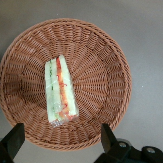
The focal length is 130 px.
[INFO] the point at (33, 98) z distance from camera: 31.9 centimeters
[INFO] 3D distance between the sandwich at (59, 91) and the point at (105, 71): 14.0 centimeters
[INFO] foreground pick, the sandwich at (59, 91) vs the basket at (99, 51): the sandwich
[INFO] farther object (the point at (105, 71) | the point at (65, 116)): the point at (105, 71)
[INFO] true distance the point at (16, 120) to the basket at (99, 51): 25.0 centimeters
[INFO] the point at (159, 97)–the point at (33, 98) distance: 33.0 centimeters
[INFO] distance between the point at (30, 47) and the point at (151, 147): 28.9 centimeters
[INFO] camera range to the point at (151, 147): 10.1 centimeters
